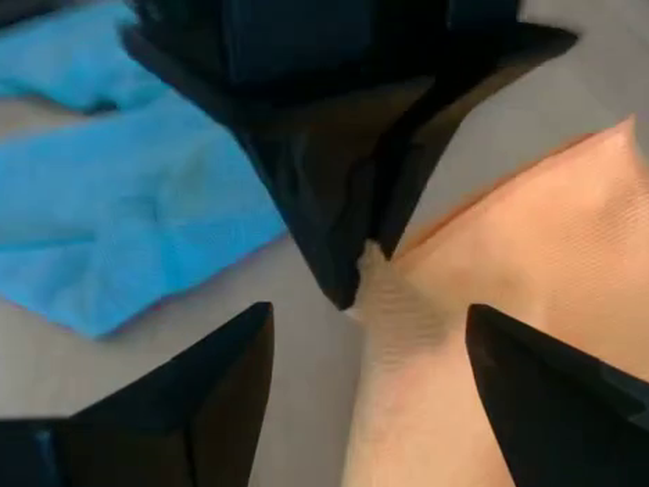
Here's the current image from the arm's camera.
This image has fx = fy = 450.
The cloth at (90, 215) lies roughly 231 millimetres from the fingertips.
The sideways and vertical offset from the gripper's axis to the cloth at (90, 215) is 160 millimetres left and 21 millimetres down.
